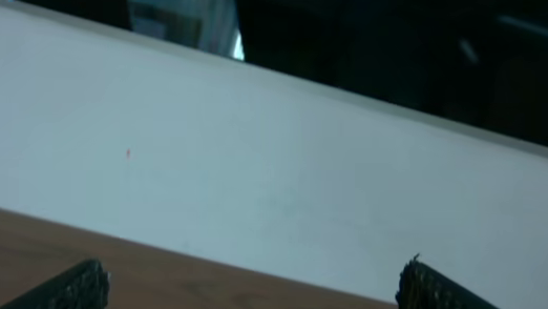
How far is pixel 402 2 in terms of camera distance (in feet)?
1.965

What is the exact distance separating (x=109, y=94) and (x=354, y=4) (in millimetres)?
460

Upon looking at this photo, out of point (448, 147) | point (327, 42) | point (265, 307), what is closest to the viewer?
point (265, 307)

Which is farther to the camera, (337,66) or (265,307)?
(337,66)

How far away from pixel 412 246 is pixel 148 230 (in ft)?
1.701

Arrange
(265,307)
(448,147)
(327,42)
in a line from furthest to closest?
(448,147) > (327,42) > (265,307)

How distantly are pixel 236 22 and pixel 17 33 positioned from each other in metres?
0.388

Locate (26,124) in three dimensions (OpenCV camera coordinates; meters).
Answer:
(-0.459, -0.056, 0.604)

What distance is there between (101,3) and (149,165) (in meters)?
0.293

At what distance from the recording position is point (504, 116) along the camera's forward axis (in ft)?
2.129

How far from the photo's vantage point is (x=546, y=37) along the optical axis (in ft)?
2.052

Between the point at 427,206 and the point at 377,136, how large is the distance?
173 millimetres

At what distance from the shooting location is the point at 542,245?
70.0 cm

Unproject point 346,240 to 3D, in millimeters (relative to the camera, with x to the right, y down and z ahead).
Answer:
(142, 168, 674)

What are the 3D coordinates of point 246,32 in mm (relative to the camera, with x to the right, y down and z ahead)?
(-49, -213, 594)

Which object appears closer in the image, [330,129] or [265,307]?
[265,307]

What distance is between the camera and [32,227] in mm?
595

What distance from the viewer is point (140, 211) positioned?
64.4 cm

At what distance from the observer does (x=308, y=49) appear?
0.605 m

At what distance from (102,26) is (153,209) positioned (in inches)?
13.48

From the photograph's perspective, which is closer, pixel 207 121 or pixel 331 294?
pixel 207 121

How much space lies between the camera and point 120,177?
63.0cm

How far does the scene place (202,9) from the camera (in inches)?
22.94
